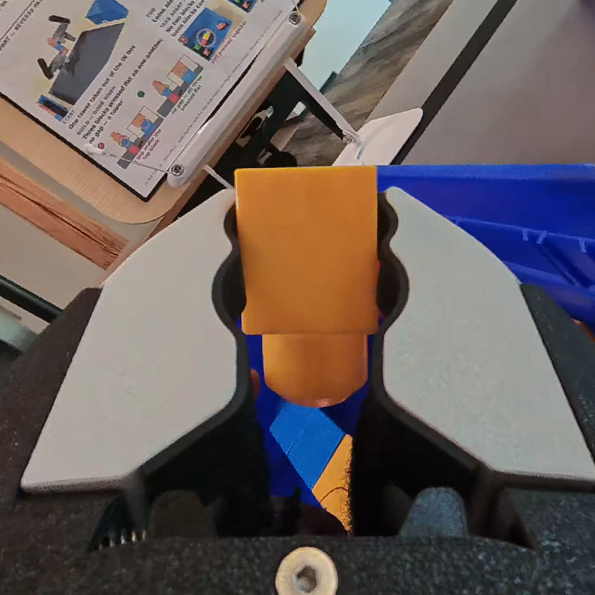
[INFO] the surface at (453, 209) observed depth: 191 millimetres
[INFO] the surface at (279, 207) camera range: 111 millimetres
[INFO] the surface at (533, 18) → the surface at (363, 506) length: 435 millimetres
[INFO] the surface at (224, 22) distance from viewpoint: 472 millimetres
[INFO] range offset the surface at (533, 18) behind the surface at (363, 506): 200 millimetres
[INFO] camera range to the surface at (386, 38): 3981 millimetres
